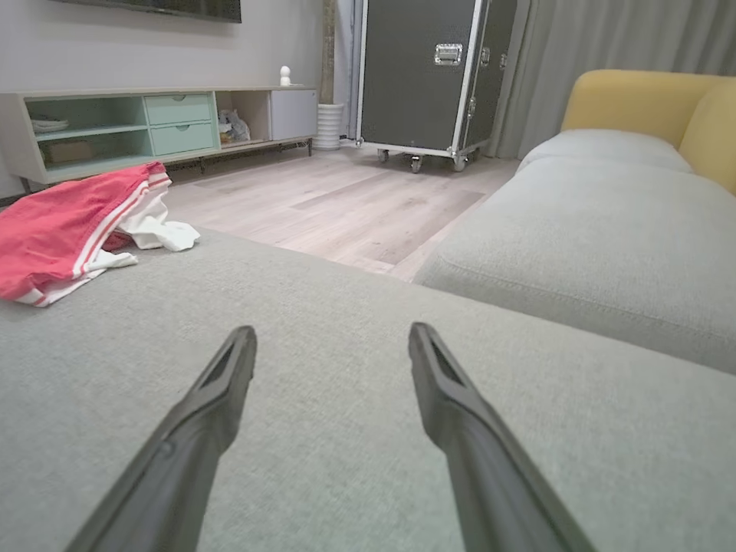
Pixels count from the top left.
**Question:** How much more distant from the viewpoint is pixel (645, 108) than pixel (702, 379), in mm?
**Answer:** Subtracting the depth of pixel (702, 379) from that of pixel (645, 108) gives 1957 millimetres.

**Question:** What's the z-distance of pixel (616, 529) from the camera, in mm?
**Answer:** The camera's distance to pixel (616, 529) comes out to 171 millimetres.

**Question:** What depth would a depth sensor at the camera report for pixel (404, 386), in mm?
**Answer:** The estimated depth of pixel (404, 386) from the camera is 243 millimetres.

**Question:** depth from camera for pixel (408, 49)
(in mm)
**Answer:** Measured from the camera, pixel (408, 49) is 2447 millimetres away.

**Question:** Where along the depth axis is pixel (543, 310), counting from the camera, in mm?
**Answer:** Along the camera's viewing axis, pixel (543, 310) is 504 millimetres out.

